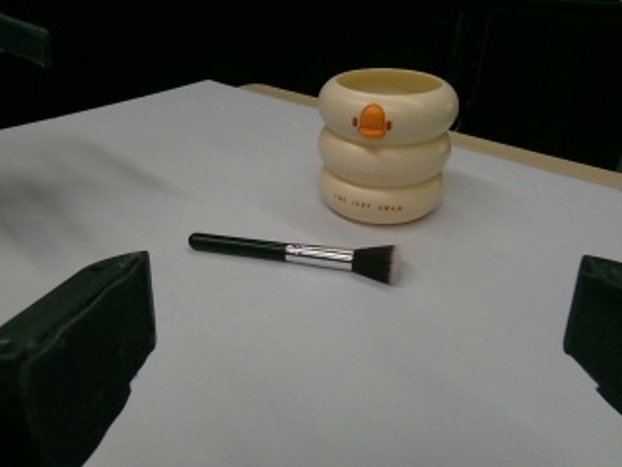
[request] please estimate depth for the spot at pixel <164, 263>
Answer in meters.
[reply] 0.295 m.
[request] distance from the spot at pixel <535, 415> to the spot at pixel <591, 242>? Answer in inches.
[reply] 6.7 in.
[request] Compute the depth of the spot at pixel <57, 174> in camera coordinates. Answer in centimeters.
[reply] 41.8 cm.
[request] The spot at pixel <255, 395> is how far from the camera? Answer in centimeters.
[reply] 20.5 cm.
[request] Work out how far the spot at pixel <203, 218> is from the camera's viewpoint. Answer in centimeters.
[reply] 34.2 cm.
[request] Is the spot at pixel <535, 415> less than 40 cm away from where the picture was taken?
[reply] Yes.
